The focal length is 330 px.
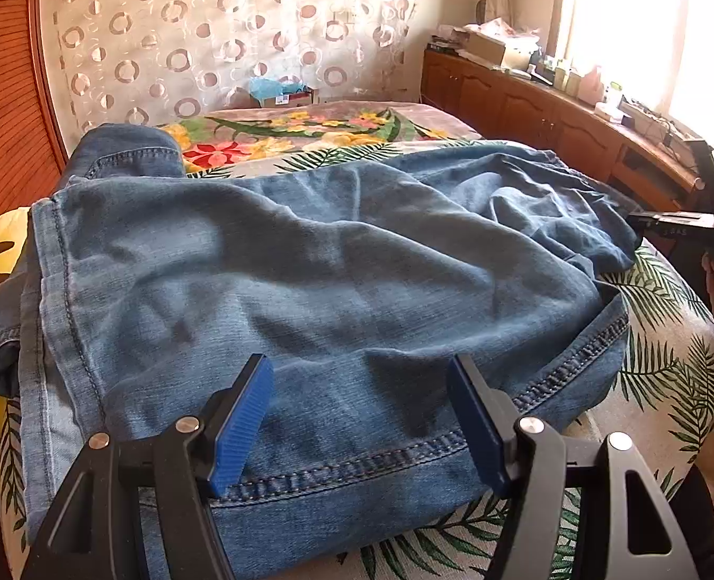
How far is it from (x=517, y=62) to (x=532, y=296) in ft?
5.959

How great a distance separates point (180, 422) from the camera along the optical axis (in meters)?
0.072

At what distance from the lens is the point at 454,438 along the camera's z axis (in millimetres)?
113

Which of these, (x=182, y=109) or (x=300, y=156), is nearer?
(x=300, y=156)

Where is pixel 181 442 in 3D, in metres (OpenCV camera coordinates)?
(-0.043, 0.038, 0.066)

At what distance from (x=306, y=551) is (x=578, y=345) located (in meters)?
0.147

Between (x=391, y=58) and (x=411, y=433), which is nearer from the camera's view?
(x=411, y=433)

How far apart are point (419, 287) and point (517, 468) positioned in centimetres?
10.5

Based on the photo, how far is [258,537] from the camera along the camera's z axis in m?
0.079

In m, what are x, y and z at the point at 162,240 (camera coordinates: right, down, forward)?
(-0.099, -0.024, 0.145)

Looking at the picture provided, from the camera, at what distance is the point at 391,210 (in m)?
0.218

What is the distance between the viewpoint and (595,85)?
1.002 m

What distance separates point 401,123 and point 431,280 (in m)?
1.170

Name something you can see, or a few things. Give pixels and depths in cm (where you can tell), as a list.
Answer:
- blue denim pants [326, 274]: 16.1 cm
- blown-out white window [686, 57]

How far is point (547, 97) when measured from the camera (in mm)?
1101

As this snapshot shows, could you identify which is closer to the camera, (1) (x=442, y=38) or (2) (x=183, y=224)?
(2) (x=183, y=224)

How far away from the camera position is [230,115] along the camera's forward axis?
3.553 ft

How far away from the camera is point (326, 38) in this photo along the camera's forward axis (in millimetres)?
1493
